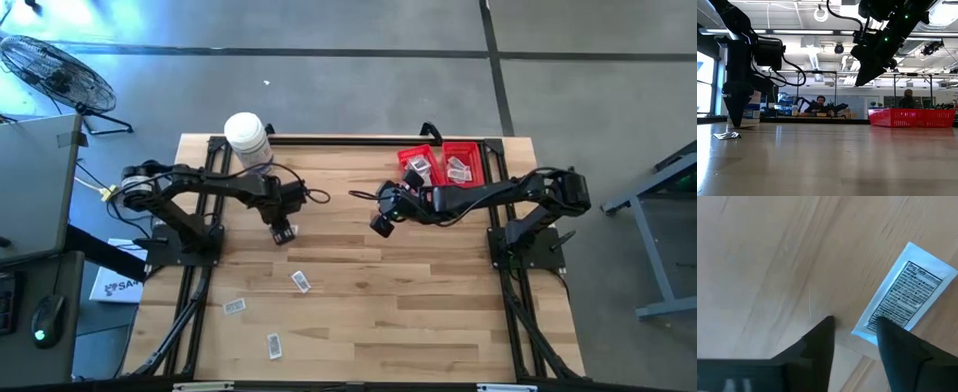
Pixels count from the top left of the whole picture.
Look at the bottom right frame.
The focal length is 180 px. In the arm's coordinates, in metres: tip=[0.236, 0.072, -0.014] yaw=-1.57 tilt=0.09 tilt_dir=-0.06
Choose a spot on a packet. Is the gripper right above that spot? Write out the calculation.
Packet: at (906, 294)
Spot straight below the gripper: (859, 326)
Offset right in the picture ≈ 0.023 m
Offset up in the picture ≈ 0.025 m
Picture right, in the arm's axes = (cos(yaw), sin(yaw)) = (cos(-1.57), sin(-1.57)) = (0.001, -1.000)
Picture up, in the arm's axes = (-sin(yaw), cos(yaw)) = (1.000, 0.001)
Move = offset right × picture right + offset up × picture up = 0.023 × (0.001, -1.000) + 0.025 × (1.000, 0.001) = (0.025, -0.023) m
New position = tip + move = (0.236, 0.072) + (0.025, -0.023) = (0.261, 0.049) m
Length of the move = √(0.025² + (-0.023)²) = 0.034 m
Lined up (within 0.02 m)? 0.034 ≥ 0.02, so no
